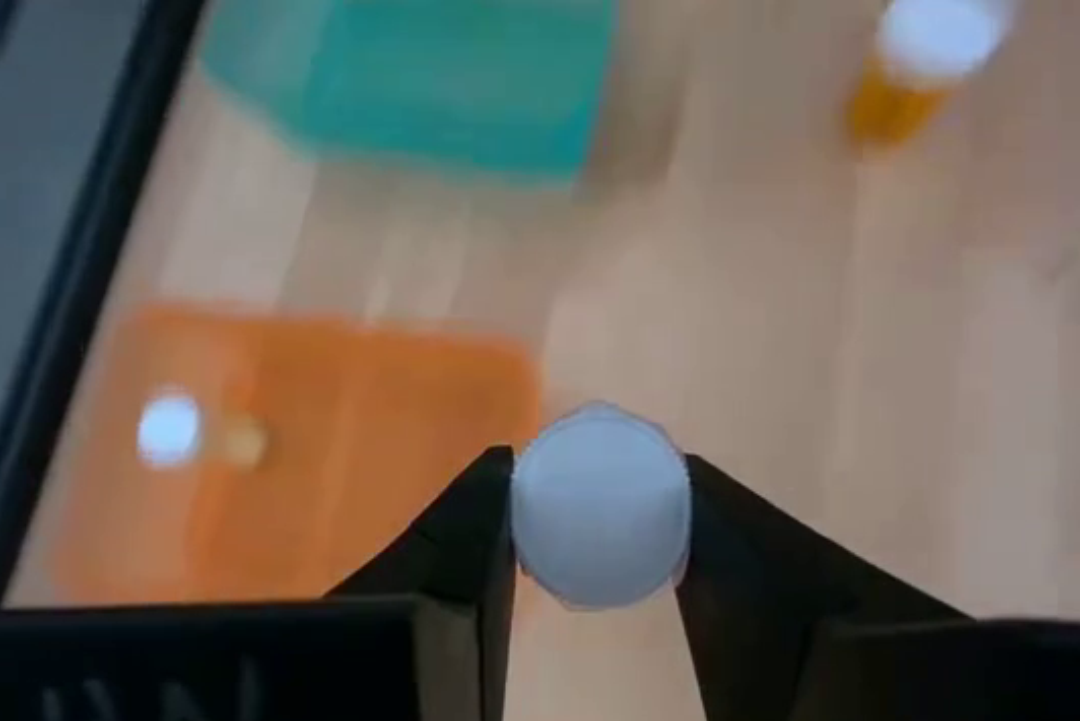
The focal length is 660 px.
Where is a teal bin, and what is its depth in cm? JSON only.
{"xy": [441, 82], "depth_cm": 34.9}
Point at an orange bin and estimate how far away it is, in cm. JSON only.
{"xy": [382, 405], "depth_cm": 31.7}
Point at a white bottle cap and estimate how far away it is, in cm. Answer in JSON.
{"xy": [940, 33], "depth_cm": 25.7}
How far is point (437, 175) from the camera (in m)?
0.341
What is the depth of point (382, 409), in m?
0.316
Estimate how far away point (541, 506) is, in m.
0.088
